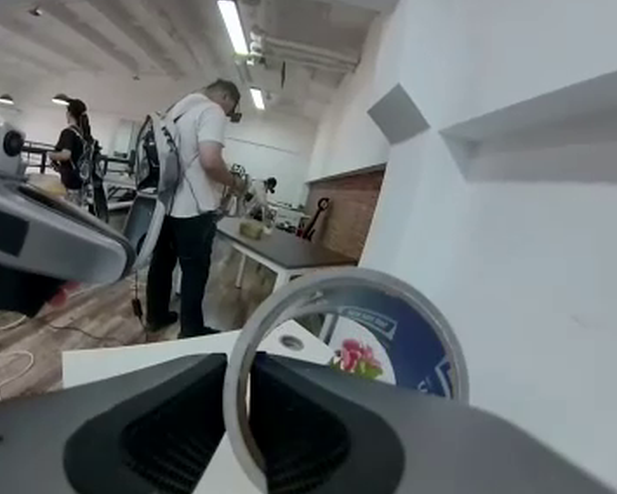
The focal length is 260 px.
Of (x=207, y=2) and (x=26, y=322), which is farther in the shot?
(x=207, y=2)

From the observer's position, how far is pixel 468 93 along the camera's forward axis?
0.760m

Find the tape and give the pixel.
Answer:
(372,343)

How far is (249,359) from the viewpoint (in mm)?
98

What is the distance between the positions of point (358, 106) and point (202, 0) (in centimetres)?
233.5

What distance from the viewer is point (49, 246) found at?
8.6 cm

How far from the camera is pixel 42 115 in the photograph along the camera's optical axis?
3101 mm

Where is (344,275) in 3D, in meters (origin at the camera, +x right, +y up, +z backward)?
(0.016, -0.012, -0.117)

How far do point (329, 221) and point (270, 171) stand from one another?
7.579ft

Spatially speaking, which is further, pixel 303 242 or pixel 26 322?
pixel 303 242

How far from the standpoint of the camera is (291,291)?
0.108 meters

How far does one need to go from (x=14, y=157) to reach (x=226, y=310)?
7.780 feet

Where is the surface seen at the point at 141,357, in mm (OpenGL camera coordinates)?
(-311, -224, -425)

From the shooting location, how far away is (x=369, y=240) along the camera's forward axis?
1.351 m

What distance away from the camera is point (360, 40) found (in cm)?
269.9

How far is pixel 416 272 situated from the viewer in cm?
103.0

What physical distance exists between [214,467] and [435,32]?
142.2cm
